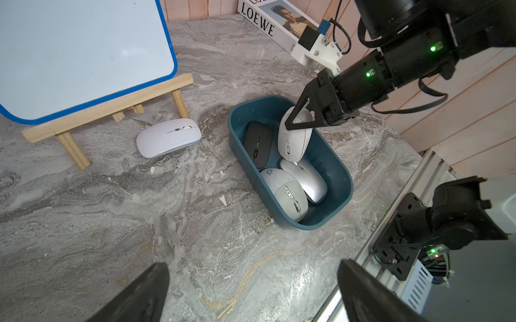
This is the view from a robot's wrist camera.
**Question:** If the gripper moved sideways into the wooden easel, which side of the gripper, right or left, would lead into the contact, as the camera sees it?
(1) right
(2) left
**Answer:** 2

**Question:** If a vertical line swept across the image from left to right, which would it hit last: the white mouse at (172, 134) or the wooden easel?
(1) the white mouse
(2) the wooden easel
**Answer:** 1

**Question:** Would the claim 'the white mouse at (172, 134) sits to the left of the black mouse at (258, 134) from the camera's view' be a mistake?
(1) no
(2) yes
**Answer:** 1

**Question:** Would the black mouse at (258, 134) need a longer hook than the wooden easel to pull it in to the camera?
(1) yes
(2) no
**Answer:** 1

